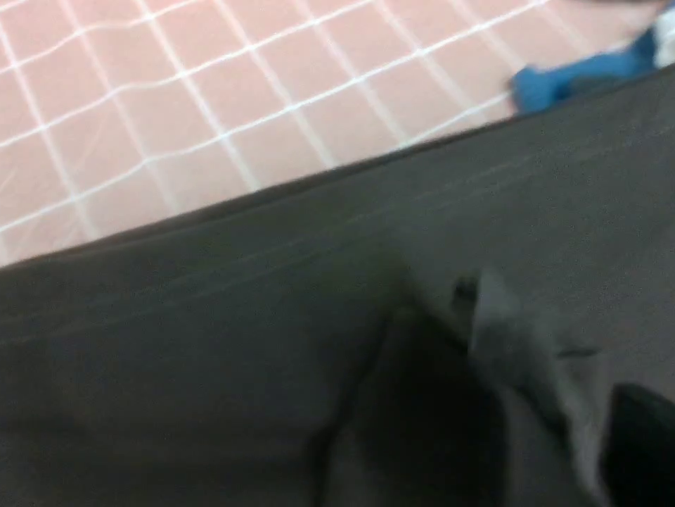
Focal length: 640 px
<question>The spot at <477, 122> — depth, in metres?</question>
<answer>0.340</answer>
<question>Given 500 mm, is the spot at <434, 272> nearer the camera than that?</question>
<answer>Yes</answer>
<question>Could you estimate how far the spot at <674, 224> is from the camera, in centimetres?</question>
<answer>30.2</answer>
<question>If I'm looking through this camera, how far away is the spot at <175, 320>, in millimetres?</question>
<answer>280</answer>
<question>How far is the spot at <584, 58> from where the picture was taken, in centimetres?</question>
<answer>36.1</answer>
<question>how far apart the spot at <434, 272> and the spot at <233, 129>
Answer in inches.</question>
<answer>5.2</answer>
